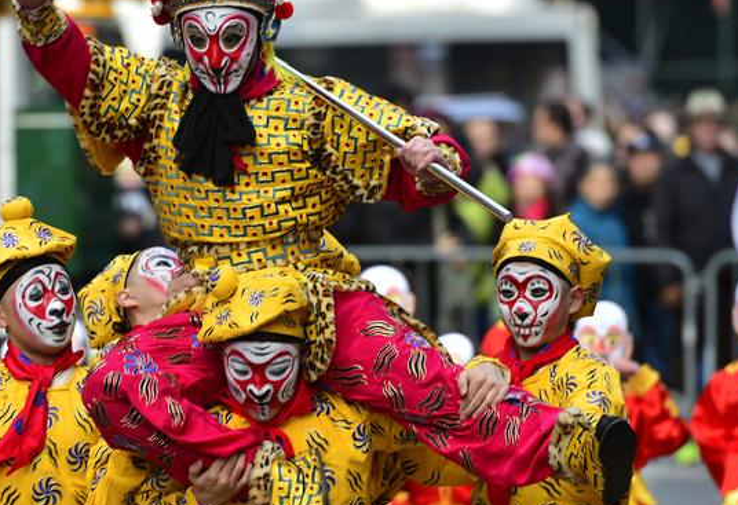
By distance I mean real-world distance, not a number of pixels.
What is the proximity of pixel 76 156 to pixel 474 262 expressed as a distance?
10.2ft

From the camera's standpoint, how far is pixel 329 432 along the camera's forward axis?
45.8ft

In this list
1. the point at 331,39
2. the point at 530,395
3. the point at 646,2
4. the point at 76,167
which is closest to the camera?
the point at 530,395

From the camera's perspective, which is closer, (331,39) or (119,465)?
(119,465)

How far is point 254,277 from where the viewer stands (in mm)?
13661

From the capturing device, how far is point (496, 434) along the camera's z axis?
13.8 m

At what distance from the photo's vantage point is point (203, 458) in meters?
13.6

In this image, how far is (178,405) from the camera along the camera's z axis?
13.5 m

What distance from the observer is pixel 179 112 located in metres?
14.4

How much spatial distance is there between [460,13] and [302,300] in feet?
105

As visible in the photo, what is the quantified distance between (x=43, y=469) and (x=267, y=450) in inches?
55.8

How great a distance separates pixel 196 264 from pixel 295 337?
82cm

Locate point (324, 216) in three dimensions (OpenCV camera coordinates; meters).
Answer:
(-0.13, -0.10, 14.48)

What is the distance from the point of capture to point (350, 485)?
1390cm

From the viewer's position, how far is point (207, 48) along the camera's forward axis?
14.1 metres

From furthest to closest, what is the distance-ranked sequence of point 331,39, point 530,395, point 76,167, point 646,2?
point 646,2, point 331,39, point 76,167, point 530,395

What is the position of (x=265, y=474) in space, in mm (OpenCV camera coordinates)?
(-283, 604, 13651)

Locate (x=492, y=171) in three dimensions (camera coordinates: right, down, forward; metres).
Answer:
(0.82, -0.54, 33.24)

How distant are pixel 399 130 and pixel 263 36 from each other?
525mm

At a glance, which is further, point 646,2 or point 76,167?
point 646,2

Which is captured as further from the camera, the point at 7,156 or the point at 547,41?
the point at 547,41

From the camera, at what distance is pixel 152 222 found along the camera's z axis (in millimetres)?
31782

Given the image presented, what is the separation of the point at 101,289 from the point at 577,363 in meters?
1.58
